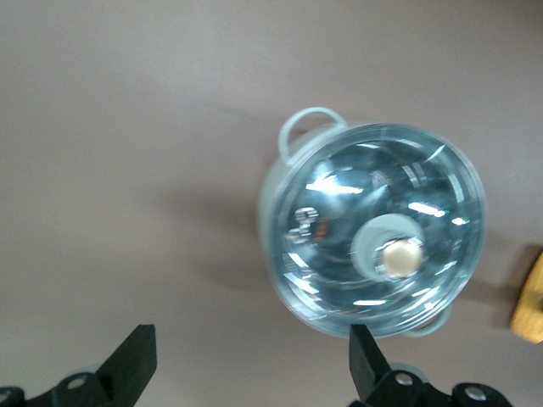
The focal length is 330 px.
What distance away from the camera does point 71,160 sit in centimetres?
42.8

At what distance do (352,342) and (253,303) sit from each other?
1.227 ft

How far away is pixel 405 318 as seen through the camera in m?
0.37

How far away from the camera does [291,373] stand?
1.764 feet

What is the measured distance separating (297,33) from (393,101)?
0.16 meters

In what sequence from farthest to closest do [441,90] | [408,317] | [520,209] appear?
[520,209], [441,90], [408,317]

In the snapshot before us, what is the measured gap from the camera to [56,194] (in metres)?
0.44

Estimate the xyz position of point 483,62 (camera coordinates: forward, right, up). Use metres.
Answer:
(0.450, 0.289, 0.200)

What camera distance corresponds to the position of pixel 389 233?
29.9 centimetres

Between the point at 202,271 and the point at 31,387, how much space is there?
0.32 meters

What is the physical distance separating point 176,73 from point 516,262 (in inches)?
23.30

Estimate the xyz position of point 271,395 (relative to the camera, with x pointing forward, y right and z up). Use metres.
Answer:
(0.544, -0.004, -0.314)

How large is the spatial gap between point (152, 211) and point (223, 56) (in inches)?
8.94

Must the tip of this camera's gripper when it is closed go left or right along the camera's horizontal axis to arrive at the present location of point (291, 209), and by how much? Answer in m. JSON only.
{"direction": "right", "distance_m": 0.027}

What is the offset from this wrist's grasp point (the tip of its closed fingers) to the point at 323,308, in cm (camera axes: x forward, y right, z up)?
(19.8, 6.5, -4.9)

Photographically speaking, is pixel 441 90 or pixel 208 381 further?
pixel 208 381

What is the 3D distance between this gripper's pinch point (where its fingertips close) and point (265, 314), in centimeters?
35.9

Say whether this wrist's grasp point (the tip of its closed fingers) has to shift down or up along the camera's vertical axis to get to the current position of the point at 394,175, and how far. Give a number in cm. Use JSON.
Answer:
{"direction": "up", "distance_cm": 9.6}

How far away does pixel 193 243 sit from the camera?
0.47m

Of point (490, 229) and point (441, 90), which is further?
point (490, 229)

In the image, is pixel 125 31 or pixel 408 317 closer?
pixel 408 317

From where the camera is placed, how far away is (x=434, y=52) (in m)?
0.44

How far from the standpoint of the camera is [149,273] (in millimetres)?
474

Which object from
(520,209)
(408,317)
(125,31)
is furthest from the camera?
(520,209)

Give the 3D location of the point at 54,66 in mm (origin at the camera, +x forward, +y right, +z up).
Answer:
(400, -270, 173)

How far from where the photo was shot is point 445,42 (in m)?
0.44

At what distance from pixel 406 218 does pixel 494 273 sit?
337mm
